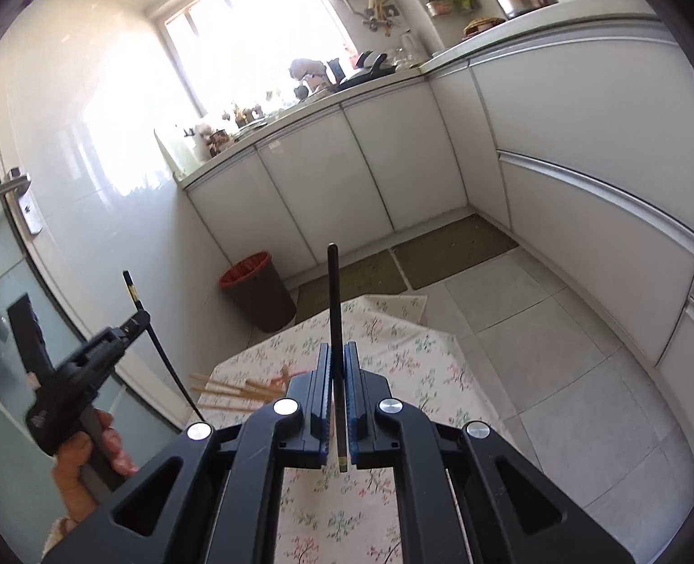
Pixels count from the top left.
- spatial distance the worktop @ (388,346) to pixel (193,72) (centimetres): 209
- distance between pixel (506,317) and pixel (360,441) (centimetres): 84
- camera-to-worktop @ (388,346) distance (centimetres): 52
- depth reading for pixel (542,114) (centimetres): 45
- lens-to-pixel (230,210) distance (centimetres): 120
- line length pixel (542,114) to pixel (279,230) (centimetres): 114
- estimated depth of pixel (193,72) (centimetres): 129
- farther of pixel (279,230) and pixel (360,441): pixel (279,230)
